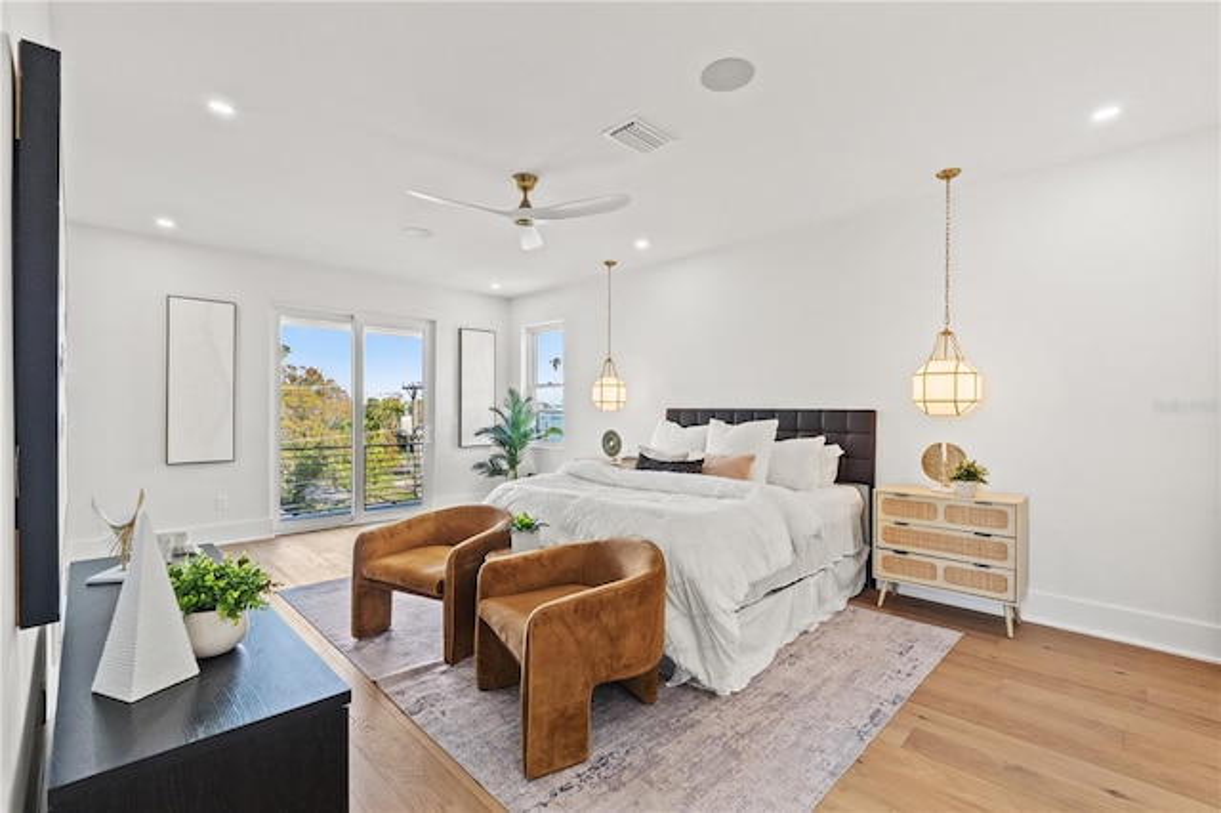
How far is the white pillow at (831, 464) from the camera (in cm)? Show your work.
Opposite edges: (835, 443), (823, 485)
Actual size ~ 31.3 cm
Size in pixels = sqrt((835 - 823)**2 + (485 - 443)**2) = 44 px
Focal length ~ 590 px
Depth = focal length * actual size / size in pixels = 590 * 31.3 / 44 = 419.7 cm
